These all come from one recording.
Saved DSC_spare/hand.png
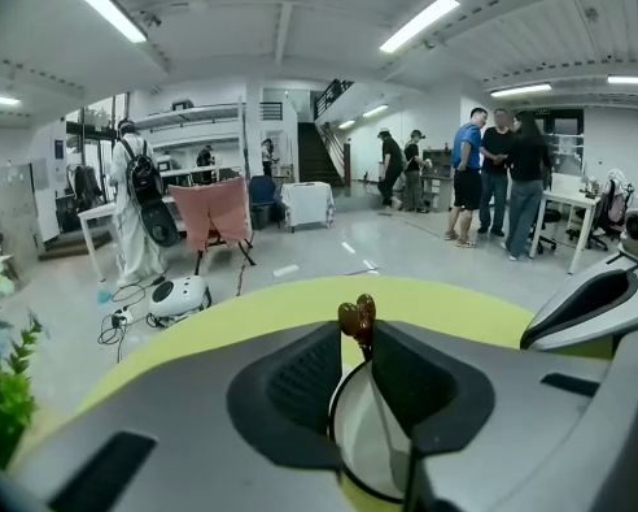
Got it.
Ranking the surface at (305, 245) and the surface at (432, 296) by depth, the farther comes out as the surface at (305, 245).
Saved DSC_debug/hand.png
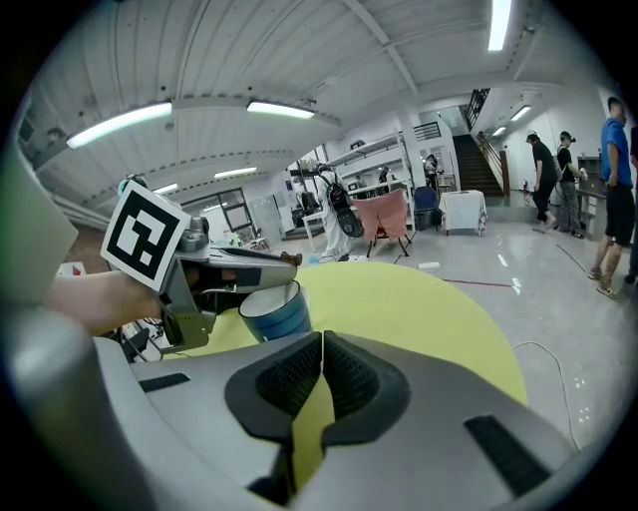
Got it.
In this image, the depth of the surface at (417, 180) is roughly two hundred seventy-two centimetres.
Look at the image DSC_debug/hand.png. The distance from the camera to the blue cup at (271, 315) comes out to fourteen centimetres.
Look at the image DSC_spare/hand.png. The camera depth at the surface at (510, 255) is one hundred sixty-four centimetres.
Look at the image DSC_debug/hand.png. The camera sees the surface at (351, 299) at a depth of twenty-eight centimetres.
